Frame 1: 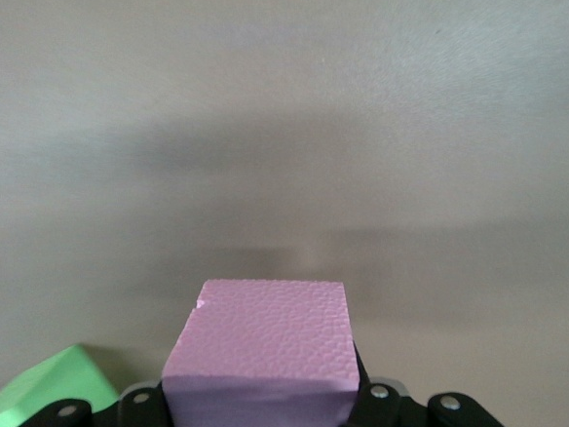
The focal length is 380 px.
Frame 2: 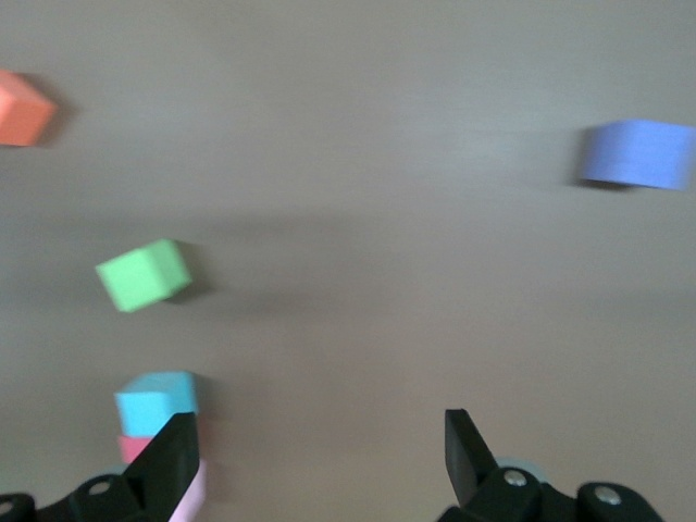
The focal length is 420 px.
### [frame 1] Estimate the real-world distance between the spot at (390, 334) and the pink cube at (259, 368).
Somewhere around 15.7 cm.

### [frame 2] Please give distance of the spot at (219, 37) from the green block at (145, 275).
Estimated: 28.1 cm.

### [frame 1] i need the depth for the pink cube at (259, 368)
I'd say 11.2 cm.

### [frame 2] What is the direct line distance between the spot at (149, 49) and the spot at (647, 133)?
53.5 cm or so.

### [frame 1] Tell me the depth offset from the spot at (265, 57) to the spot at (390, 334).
The spot at (390, 334) sits 3.6 cm further back.

